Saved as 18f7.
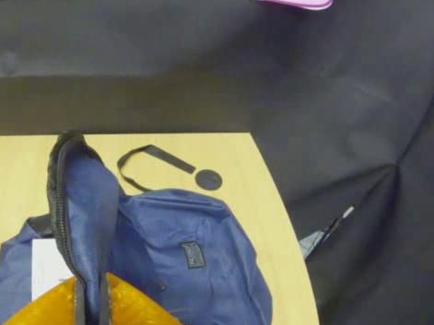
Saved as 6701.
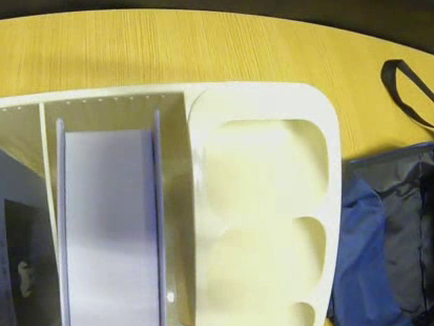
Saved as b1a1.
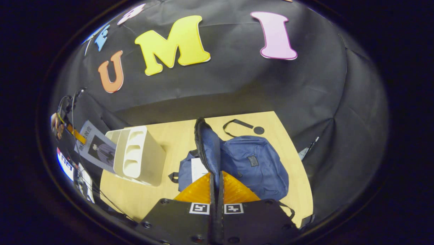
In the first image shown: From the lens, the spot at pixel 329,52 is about 62.1 cm away.
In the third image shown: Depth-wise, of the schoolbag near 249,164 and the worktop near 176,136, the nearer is the schoolbag.
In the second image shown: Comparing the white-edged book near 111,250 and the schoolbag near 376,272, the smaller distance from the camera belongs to the white-edged book.
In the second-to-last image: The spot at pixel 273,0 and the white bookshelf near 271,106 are 32.3 cm apart.
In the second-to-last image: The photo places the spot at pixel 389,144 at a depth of 46.2 cm.
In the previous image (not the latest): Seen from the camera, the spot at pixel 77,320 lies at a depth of 9.8 cm.
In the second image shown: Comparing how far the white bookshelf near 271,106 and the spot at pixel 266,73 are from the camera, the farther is the spot at pixel 266,73.
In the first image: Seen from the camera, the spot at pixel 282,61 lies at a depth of 62.4 cm.
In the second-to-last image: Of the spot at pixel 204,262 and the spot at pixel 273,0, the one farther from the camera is the spot at pixel 273,0.
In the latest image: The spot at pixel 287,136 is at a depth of 53.3 cm.
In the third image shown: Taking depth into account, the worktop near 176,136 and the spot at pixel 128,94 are 47.0 cm apart.
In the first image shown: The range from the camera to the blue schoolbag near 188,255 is 46.3 cm.
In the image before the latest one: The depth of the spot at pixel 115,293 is 10.4 cm.
